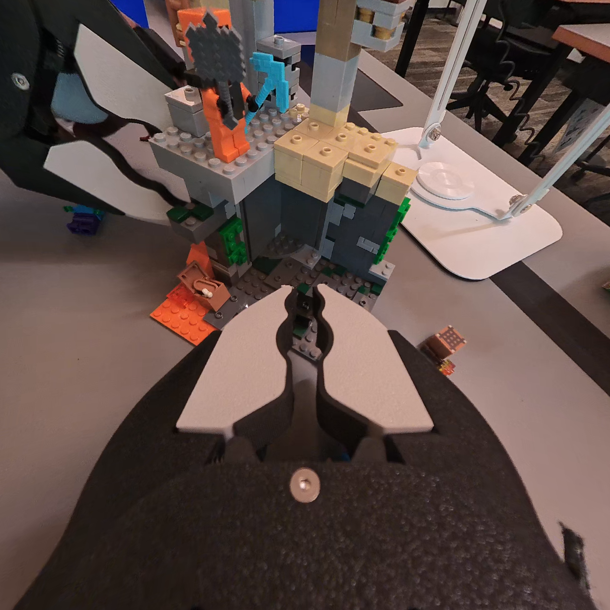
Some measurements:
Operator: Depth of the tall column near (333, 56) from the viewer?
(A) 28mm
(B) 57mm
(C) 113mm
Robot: (C)
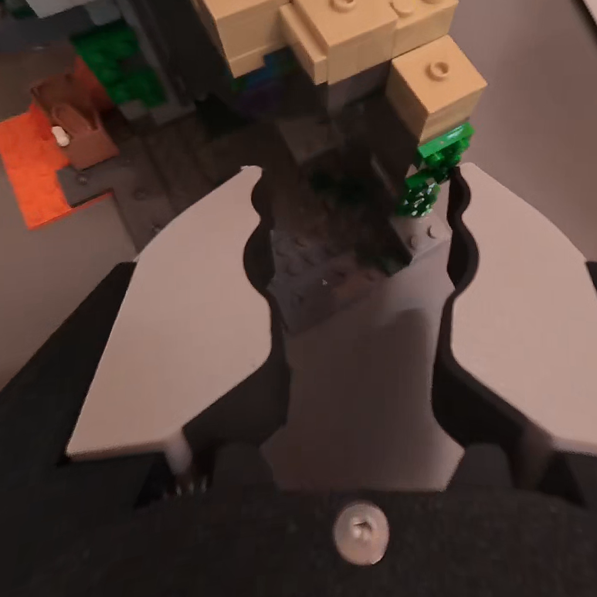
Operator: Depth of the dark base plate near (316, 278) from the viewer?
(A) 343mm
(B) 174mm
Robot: (B)
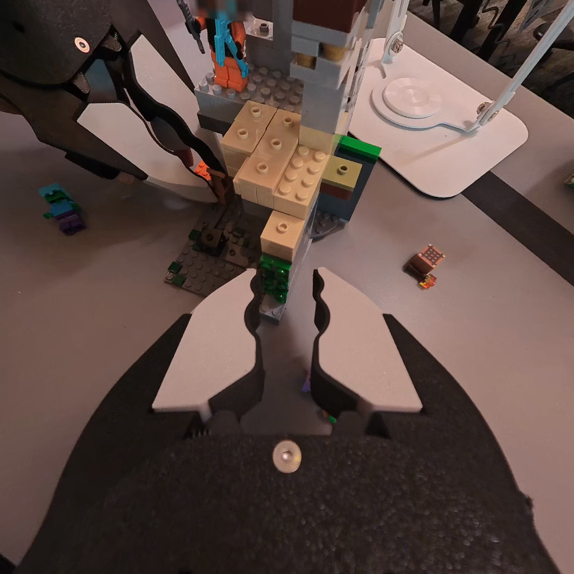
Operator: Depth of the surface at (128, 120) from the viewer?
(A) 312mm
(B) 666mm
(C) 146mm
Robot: (C)
